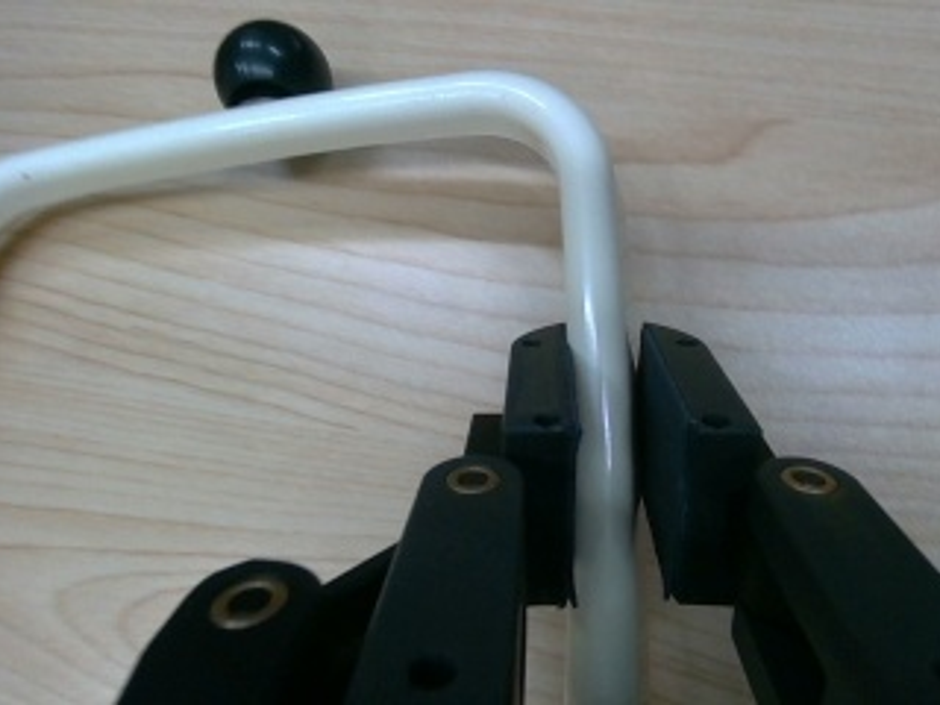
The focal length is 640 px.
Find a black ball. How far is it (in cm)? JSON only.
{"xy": [271, 63], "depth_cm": 12.9}
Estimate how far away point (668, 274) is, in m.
0.13
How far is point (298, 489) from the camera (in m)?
0.13
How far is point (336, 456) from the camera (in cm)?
12.8
